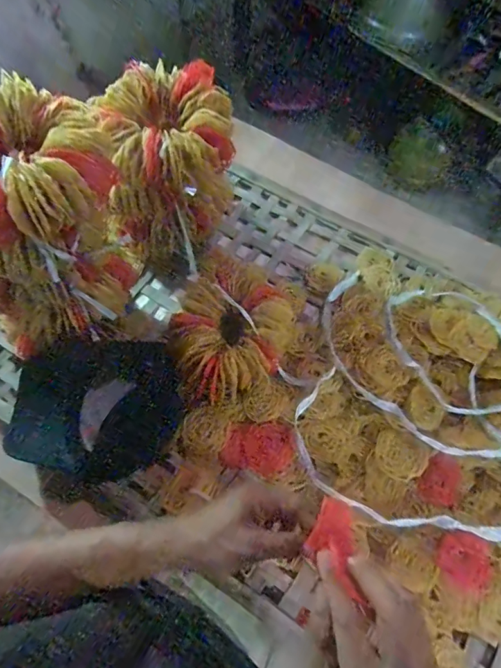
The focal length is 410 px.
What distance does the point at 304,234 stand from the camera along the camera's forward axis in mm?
726

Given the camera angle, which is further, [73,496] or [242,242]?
[242,242]

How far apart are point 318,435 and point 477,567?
0.239 metres

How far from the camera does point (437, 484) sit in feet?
1.756

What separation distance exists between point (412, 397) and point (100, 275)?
452mm

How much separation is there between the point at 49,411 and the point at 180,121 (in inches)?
16.38

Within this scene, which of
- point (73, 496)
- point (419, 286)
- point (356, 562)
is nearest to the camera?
point (356, 562)

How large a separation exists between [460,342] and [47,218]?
0.556 meters

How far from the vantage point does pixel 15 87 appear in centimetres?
38.6

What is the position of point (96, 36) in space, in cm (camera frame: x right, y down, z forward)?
(-50.7, -98.1, 134.5)

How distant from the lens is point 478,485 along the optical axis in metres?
0.537

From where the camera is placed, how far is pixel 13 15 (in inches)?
46.33

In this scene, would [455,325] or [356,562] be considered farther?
[455,325]

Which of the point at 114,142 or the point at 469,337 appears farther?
the point at 469,337

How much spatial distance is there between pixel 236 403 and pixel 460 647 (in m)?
0.388

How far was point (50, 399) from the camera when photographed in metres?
0.563

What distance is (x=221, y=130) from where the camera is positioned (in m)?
0.498

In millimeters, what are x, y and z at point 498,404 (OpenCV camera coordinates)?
(343, 98, 564)

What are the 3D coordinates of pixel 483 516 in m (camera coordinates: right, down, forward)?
(0.300, 0.235, 0.525)

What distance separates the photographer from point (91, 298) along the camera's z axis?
52.5 cm

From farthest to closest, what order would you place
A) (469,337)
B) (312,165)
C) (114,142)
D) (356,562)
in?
(312,165)
(469,337)
(114,142)
(356,562)

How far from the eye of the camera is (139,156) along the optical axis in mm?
469

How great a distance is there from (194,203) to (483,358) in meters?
0.471
